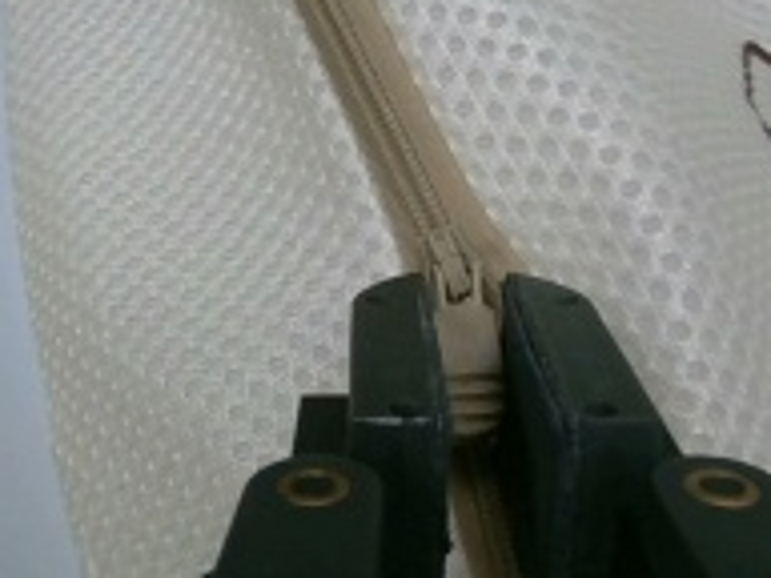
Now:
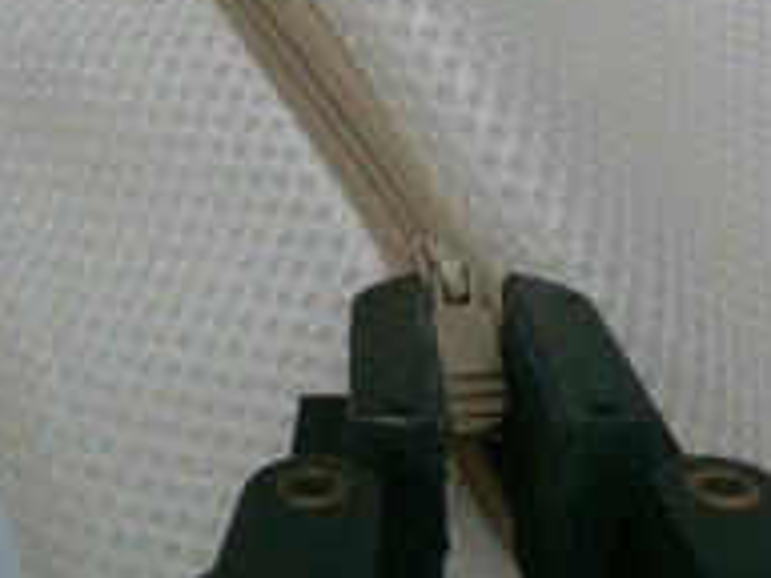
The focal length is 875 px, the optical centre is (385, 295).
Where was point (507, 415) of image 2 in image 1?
on the gripper
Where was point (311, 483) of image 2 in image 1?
on the gripper
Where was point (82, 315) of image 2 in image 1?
out of view
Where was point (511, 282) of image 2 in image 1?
on the gripper
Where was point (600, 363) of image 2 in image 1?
on the gripper
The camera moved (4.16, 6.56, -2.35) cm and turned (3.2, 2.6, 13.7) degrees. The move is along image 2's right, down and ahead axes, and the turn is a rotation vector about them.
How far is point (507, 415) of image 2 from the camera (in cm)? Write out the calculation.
Match in image 1: it moves with the camera, so can't triangulate
Depth ~ 9.2 cm
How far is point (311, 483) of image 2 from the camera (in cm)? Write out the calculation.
Match in image 1: it moves with the camera, so can't triangulate
Depth ~ 7.1 cm
